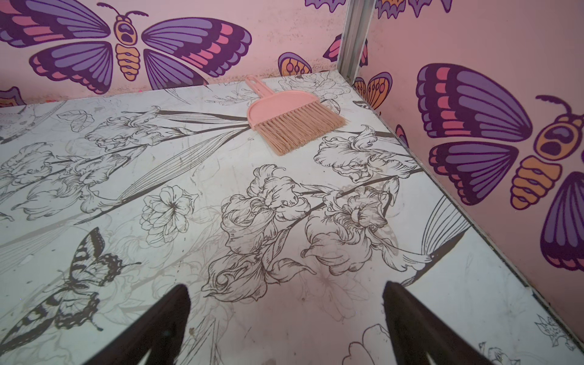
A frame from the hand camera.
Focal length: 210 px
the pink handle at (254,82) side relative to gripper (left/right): Left.
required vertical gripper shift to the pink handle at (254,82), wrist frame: Up by 6.7 centimeters.
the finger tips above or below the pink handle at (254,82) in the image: Below.
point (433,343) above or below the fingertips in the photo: Below.
